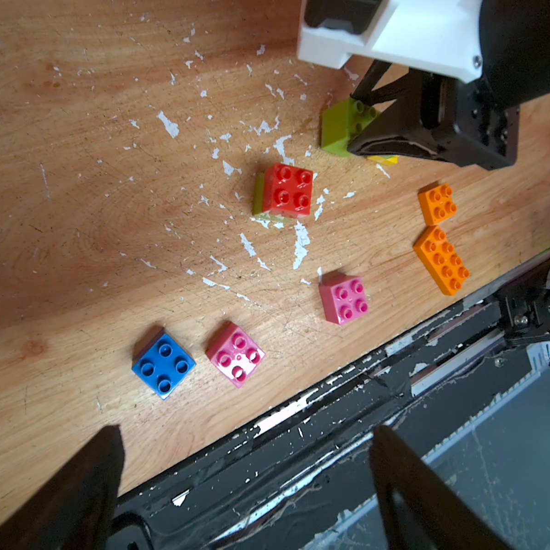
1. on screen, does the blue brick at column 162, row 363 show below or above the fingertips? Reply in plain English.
The blue brick at column 162, row 363 appears above the fingertips in the frame.
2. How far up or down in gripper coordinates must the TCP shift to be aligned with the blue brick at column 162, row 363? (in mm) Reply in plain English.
In the gripper frame, the vertical correction needed to align with the blue brick at column 162, row 363 is 65mm down.
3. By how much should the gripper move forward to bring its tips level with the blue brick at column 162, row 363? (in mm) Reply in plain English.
Counting only the direction the gripper points, the blue brick at column 162, row 363 is ahead of the jaw tips by 100mm.
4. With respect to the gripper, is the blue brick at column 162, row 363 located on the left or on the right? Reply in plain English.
To bring the tool in line with the blue brick at column 162, row 363, nudge it left.
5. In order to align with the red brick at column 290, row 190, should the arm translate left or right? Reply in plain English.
To reach the red brick at column 290, row 190, the hand has to go right.
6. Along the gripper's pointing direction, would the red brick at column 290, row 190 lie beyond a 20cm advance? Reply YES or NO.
NO
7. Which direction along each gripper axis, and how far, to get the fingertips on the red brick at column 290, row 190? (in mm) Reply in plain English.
Using the gripper's own axes, the move from the fingertips to the red brick at column 290, row 190 is 35mm right, 33mm up and 161mm forward.
